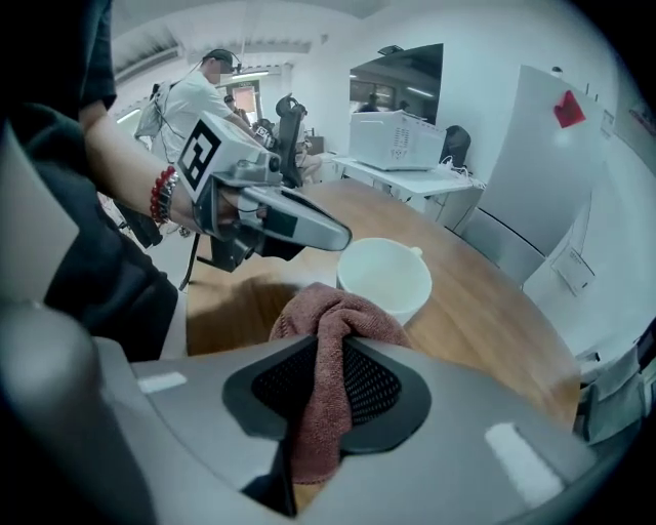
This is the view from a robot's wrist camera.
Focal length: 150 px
Question: Give me the depth of pixel 230,215.
Answer: ~128 millimetres

Question: What's the distance from my viewpoint to pixel 285,274?
Answer: ~256 millimetres

Question: how about the cloth at 333,309, is it farther than 47 millimetres from the camera
Write 1 for yes and 0 for no.
Answer: 1

